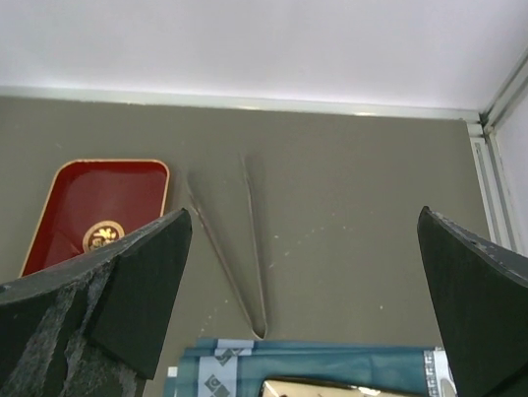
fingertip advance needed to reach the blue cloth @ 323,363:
36 millimeters.
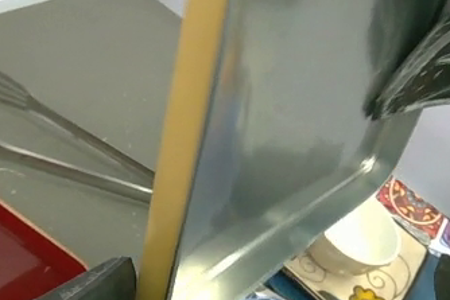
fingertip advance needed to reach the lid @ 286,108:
53 millimeters.
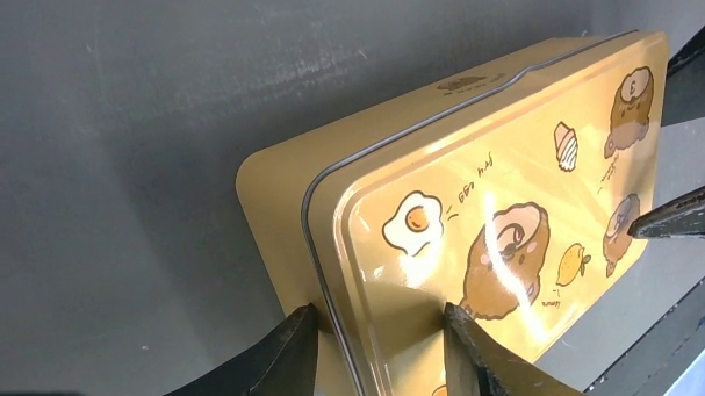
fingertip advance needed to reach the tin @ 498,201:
29 millimeters.
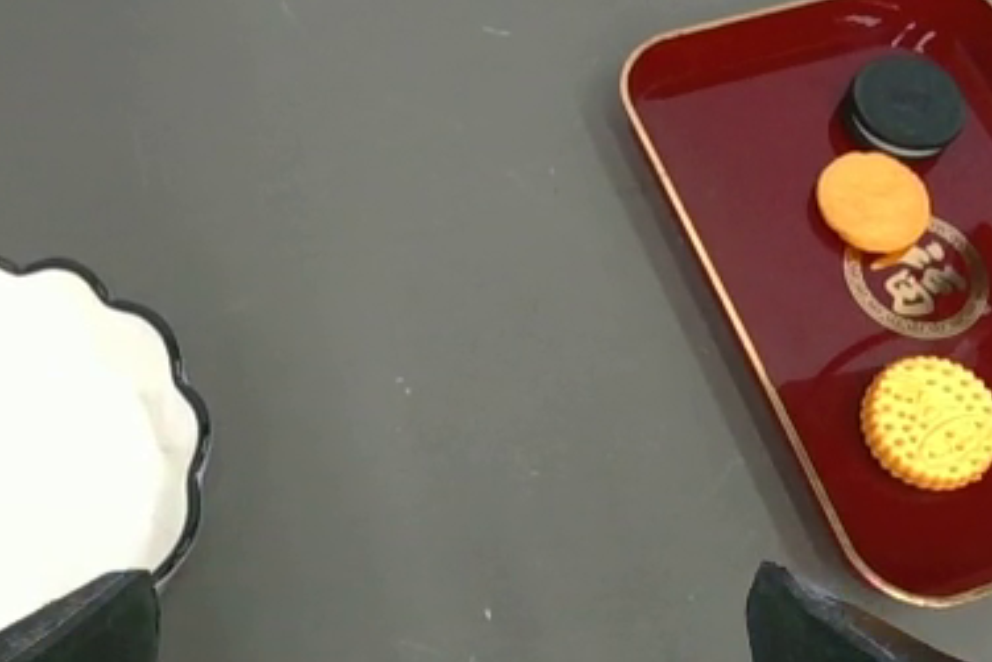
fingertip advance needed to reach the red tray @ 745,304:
208 millimeters.
